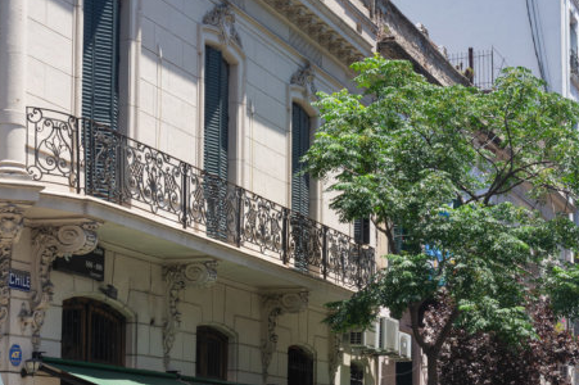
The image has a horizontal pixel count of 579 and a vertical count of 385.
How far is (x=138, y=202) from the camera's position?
54.9 ft

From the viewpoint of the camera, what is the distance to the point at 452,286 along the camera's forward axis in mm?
20061

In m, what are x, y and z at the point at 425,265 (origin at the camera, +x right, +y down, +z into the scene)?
(2.27, 1.22, 20.21)

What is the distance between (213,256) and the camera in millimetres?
18313

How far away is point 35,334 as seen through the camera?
49.7ft

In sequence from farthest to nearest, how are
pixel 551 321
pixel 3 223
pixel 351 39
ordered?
pixel 551 321, pixel 351 39, pixel 3 223

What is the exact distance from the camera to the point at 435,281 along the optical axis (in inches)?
789

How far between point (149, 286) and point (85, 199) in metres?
3.55

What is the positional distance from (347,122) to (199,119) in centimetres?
291

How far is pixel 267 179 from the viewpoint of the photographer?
22.3 m

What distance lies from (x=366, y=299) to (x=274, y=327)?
94.0 inches

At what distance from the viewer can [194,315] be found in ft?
63.9

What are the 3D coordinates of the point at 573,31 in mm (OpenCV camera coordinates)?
(10771, -6109, 46958)

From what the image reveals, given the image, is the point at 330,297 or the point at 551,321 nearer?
the point at 330,297

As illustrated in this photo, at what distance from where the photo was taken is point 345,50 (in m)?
26.0

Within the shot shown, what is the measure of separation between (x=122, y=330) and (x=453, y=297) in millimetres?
5756

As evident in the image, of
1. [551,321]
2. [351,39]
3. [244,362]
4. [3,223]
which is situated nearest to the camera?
[3,223]

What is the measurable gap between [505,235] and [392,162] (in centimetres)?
226

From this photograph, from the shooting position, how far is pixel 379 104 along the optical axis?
2148 cm

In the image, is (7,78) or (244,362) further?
(244,362)

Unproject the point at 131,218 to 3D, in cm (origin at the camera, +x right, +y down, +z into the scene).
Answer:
(-210, 35, 1588)

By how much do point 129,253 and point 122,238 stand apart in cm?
84
